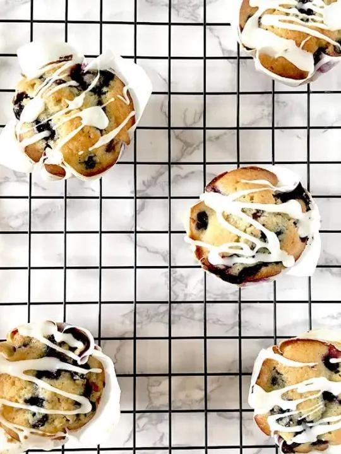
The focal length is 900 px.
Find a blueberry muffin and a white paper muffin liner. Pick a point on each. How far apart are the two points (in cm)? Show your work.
Blueberry muffin: at (251, 225), depth: about 48.0 cm
White paper muffin liner: at (311, 243), depth: about 49.6 cm
Offset in the image plane: about 3.6 cm
Depth offset = 49.6 - 48.0 = 1.6 cm
Total distance = sqrt(offset in the image plane^2 + depth offset^2) = sqrt(3.6^2 + 1.6^2) = 3.9 cm
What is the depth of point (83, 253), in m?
0.54
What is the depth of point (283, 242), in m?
0.48
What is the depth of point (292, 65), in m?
0.49
